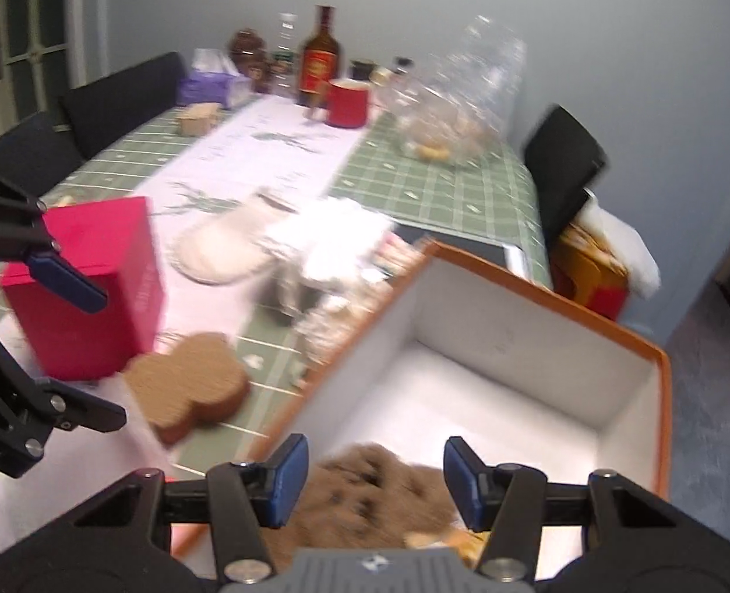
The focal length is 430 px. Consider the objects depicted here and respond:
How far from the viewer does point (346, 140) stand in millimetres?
808

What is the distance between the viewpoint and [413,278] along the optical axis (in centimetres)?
32.8

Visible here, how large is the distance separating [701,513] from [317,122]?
1.623 meters

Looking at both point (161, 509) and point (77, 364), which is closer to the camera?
point (161, 509)

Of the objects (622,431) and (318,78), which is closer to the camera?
(622,431)

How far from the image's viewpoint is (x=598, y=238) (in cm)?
91.8

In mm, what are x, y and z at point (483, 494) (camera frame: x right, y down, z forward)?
(27, 45, 91)

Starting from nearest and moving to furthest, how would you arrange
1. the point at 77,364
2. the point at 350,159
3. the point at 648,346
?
the point at 648,346
the point at 77,364
the point at 350,159

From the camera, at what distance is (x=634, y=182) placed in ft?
3.520

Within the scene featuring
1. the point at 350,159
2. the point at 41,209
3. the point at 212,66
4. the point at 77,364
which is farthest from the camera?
the point at 212,66

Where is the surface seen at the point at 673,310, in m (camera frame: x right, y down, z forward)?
(1.136, 0.021, 1.324)

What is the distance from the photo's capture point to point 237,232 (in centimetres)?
51.0

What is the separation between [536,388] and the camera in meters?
0.368

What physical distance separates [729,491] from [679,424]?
34.9cm

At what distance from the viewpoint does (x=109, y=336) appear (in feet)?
1.022

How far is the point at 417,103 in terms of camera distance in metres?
0.731

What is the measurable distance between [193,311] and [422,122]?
53.1cm

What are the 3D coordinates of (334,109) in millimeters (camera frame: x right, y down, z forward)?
(-63, -384, 838)

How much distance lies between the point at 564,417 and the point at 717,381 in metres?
1.806

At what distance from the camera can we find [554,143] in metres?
0.810

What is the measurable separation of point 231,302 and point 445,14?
90.4cm

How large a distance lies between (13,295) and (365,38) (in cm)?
100.4
